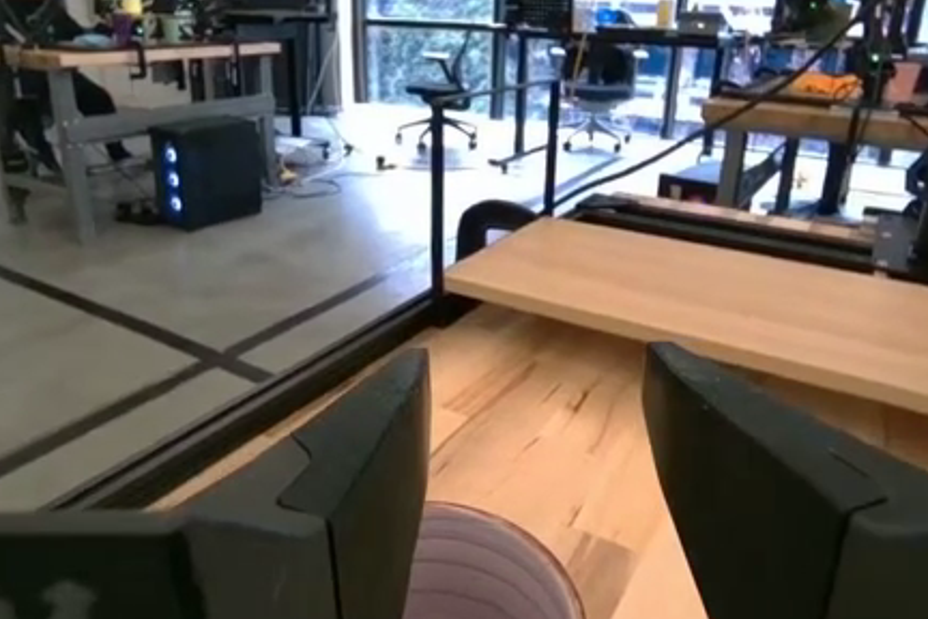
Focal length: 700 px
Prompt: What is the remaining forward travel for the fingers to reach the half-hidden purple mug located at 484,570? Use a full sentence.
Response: The forward offset of the half-hidden purple mug located at 484,570 from the gripper's fingertips along the tool axis is 6.4 cm.

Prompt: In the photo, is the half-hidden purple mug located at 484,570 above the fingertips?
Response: No.

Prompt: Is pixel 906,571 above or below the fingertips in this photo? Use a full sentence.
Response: In the photo, pixel 906,571 is below the fingertips.

